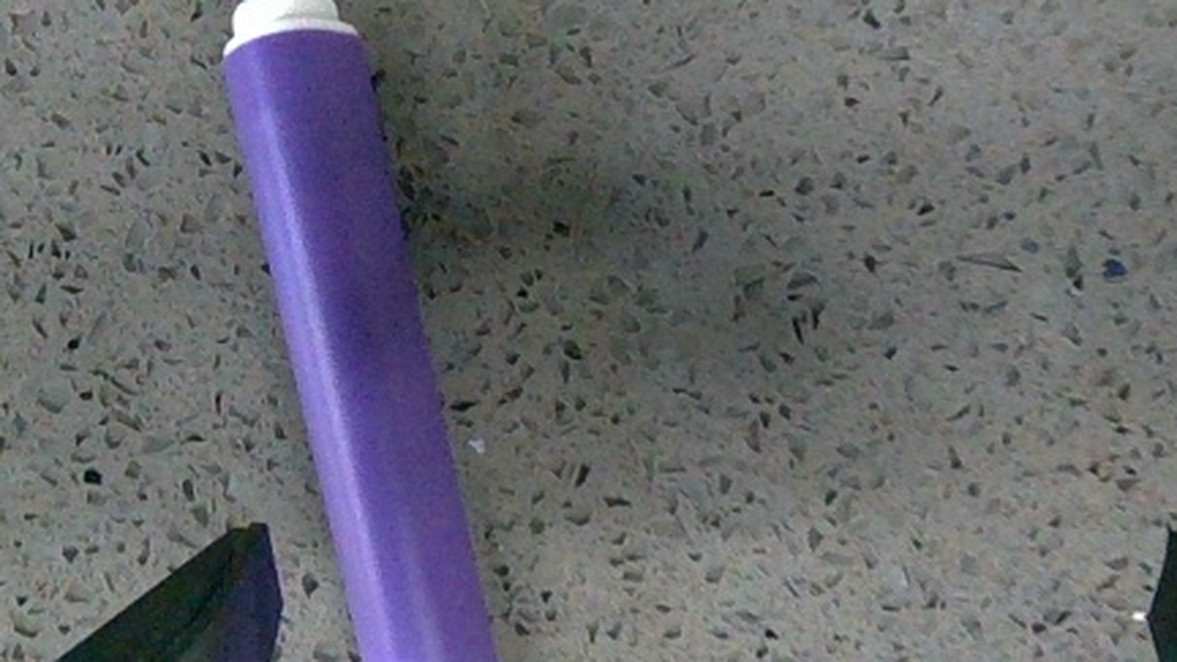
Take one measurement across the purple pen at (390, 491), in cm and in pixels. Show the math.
Real size ≈ 1.4 cm
Edge pixels: (328, 506), (455, 477)
Apparent size = √((455 − 328)² + (506 − 477)²) = 130 px
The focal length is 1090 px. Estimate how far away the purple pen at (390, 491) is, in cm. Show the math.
Depth = focal length × real size ÷ apparent size = 1090 × 1.4 ÷ 130 = 11.7 cm
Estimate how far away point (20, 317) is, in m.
0.129
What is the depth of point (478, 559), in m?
0.135
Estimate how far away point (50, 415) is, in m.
0.130
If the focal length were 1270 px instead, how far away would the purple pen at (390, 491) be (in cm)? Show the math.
Depth = focal length × real size ÷ apparent size = 1270 × 1.4 ÷ 130 = 13.7 cm
